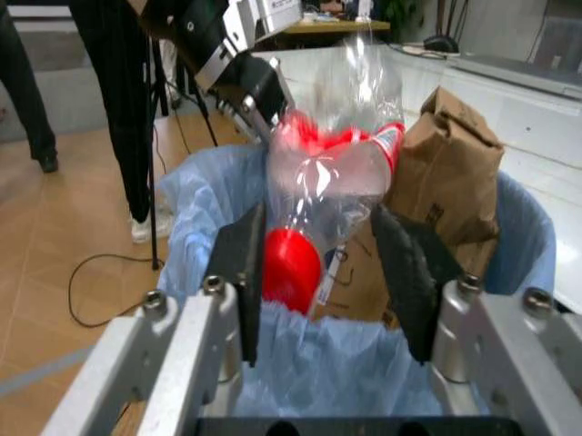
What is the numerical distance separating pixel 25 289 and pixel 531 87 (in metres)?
1.85

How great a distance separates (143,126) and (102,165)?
3.715ft

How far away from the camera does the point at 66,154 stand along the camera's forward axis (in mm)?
2267

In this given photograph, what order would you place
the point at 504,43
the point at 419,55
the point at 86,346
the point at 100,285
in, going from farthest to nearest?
the point at 504,43
the point at 100,285
the point at 86,346
the point at 419,55

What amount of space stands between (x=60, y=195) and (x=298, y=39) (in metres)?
1.64

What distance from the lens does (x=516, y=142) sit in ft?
1.32

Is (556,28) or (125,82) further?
(556,28)

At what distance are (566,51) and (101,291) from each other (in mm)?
2453

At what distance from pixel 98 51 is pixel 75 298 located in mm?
767

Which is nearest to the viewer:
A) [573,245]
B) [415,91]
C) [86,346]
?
[573,245]

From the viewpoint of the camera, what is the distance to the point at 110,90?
1157mm

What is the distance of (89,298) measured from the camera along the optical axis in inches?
48.95

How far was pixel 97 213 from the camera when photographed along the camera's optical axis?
1.69m

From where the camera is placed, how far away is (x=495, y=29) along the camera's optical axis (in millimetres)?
2273

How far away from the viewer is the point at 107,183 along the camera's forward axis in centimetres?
194.4

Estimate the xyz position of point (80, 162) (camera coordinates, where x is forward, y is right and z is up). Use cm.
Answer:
(216.5, -153.9, 31.7)

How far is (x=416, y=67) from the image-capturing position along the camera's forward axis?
0.75 metres

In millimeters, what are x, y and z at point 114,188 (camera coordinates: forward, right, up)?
(1893, -1124, 148)

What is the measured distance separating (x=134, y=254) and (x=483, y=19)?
283.5 centimetres

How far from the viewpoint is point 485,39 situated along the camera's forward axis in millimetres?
2346

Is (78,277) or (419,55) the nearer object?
(419,55)

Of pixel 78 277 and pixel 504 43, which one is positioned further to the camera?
pixel 504 43

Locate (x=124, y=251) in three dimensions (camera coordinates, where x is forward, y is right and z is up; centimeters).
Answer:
(146.1, -81.7, -12.1)
